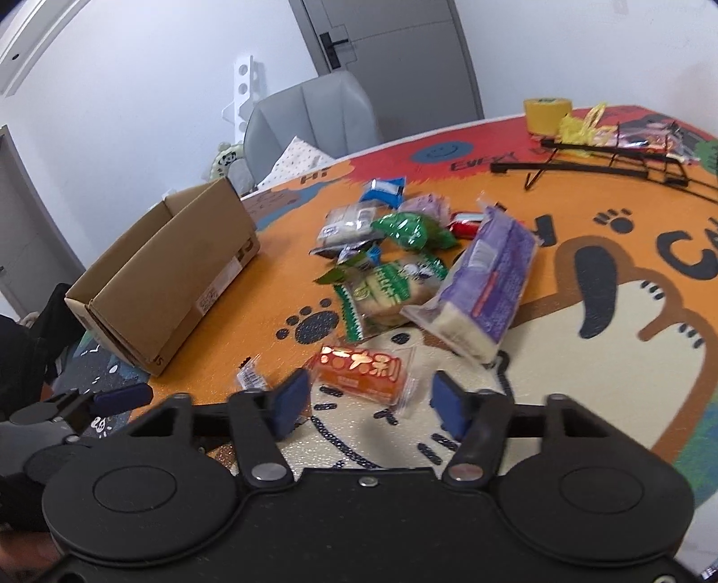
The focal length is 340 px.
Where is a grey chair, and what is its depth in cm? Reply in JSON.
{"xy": [314, 117], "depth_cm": 103.3}
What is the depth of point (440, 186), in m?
0.38
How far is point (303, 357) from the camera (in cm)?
24.1
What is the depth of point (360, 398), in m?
0.20
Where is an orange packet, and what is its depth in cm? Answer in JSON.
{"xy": [364, 377], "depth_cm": 18.5}
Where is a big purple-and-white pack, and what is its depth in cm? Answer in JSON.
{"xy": [485, 278], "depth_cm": 18.8}
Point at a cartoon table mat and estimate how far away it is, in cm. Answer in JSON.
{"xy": [584, 368], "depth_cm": 16.2}
